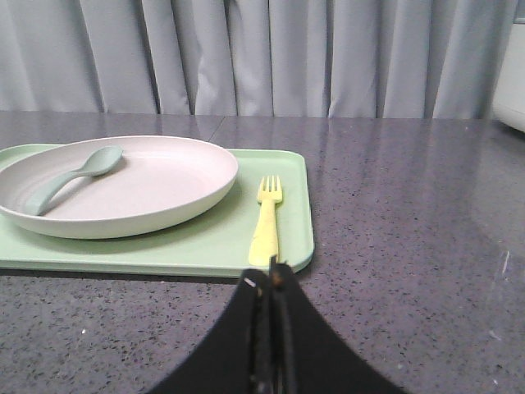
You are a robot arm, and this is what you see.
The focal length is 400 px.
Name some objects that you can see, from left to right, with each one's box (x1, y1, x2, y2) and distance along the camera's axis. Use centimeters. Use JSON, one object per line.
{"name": "white plate", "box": [0, 136, 238, 239], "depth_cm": 43.9}
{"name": "green tray", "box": [0, 144, 314, 277], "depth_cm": 32.6}
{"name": "gray curtain", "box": [0, 0, 517, 118], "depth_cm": 69.5}
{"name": "light green spoon", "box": [24, 146, 122, 216], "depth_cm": 46.2}
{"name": "yellow fork", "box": [249, 176, 283, 266], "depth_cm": 30.9}

